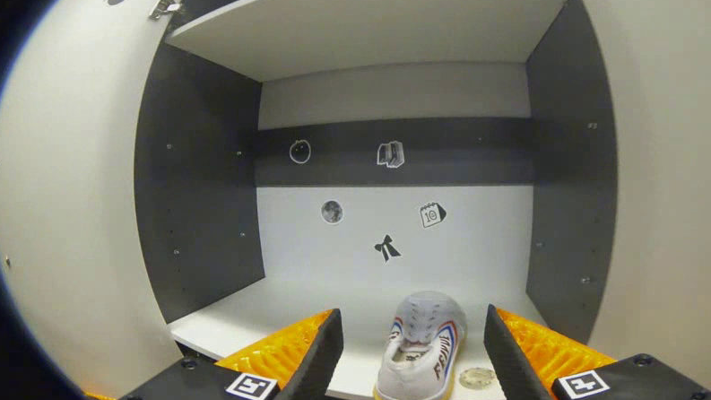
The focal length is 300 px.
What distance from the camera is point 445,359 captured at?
0.670 feet

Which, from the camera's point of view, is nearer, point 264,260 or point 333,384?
point 333,384

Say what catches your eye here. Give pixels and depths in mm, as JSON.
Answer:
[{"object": "shelf", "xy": [230, 330], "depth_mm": 332}]

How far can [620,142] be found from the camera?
0.126m

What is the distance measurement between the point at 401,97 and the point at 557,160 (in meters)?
0.266

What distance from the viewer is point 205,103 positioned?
385mm

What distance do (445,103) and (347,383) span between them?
1.465 feet

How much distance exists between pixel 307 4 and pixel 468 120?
30.4 cm

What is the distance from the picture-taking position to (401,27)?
0.309 m

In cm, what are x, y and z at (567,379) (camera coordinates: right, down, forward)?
(6.3, 6.7, 5.5)

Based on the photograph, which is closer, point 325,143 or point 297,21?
point 297,21

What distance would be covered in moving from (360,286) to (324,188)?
0.654 feet

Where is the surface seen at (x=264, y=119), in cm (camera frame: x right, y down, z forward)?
(-18.0, -16.9, 51.3)

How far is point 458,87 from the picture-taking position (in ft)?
1.325

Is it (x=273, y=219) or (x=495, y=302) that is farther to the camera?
(x=273, y=219)

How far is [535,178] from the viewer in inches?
14.52

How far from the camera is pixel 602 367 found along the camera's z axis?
0.173 feet

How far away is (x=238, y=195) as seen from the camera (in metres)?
0.482
